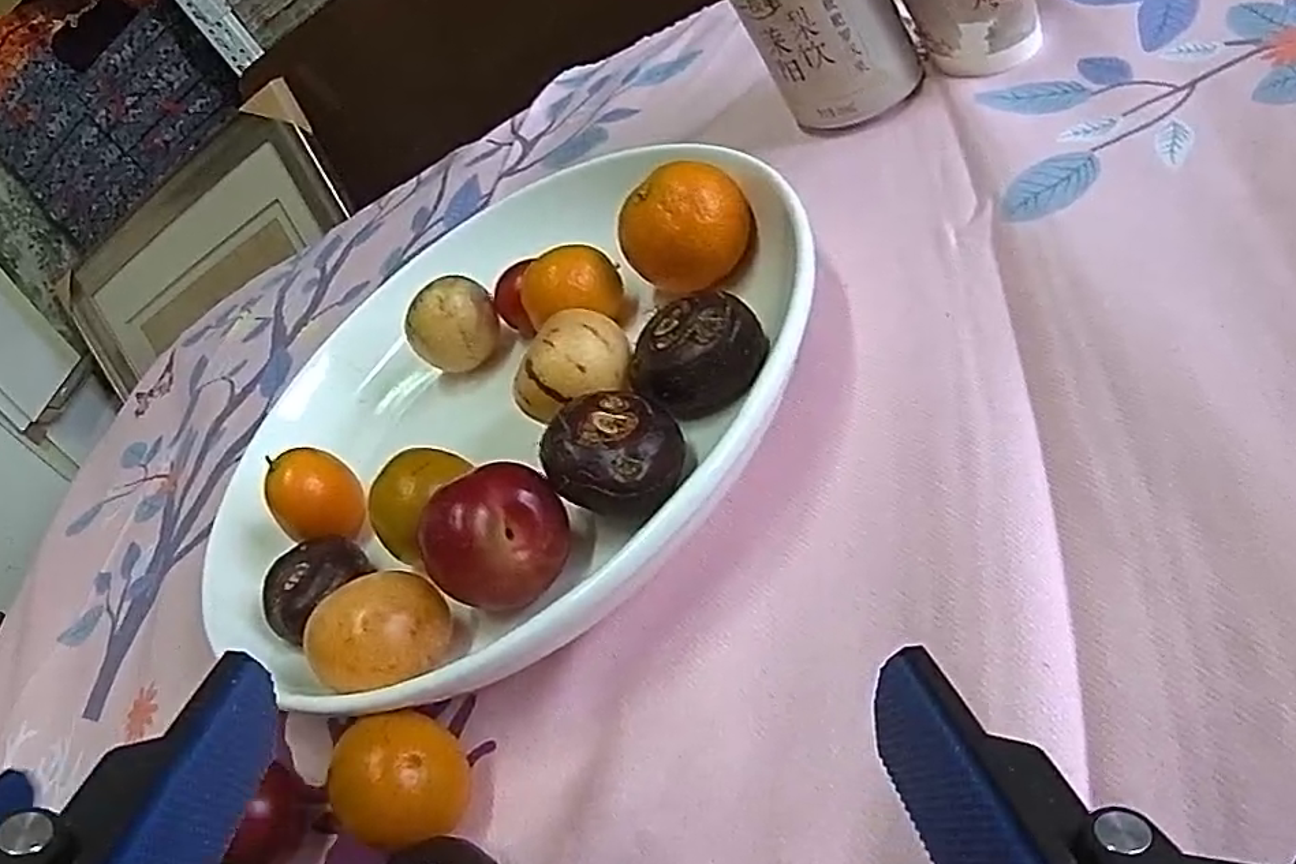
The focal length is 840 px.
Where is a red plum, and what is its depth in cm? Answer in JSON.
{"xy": [496, 531], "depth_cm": 21.5}
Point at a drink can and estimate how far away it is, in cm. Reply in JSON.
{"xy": [813, 14], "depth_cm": 29.2}
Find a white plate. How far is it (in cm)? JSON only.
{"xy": [750, 440], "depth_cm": 19.6}
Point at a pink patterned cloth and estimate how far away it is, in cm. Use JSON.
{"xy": [1187, 457], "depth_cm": 14.9}
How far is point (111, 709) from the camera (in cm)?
34.9
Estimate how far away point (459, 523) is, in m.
0.22
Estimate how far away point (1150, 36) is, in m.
0.24
